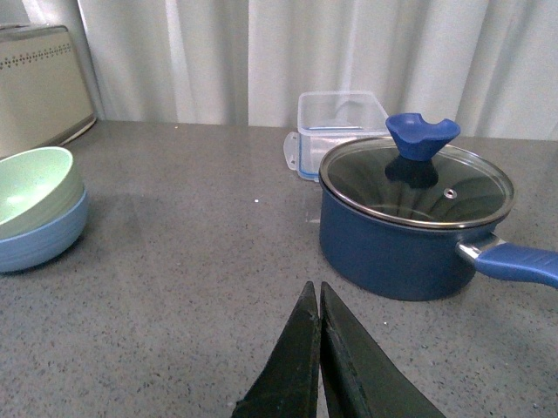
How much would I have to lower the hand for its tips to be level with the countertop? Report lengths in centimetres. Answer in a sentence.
I'd estimate 16.1cm.
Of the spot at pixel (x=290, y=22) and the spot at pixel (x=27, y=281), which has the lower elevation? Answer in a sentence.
It's the spot at pixel (x=27, y=281).
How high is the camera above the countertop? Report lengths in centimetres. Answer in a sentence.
The camera is at 23.4cm.
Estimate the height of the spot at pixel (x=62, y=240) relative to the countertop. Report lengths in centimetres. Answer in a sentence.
Its height is 2.9cm.
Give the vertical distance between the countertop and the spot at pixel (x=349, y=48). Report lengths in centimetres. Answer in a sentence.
Its height is 14.8cm.
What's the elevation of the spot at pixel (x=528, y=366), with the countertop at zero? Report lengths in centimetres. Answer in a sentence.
Its height is 0.0cm.
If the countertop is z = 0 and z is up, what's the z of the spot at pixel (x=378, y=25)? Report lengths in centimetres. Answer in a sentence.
It's 18.6cm up.
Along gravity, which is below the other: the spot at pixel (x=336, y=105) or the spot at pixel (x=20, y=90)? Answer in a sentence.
It's the spot at pixel (x=336, y=105).
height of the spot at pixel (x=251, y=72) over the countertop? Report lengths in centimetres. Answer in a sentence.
Its height is 10.4cm.
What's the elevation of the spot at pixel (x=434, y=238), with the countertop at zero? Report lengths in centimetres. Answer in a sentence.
It's 7.9cm up.
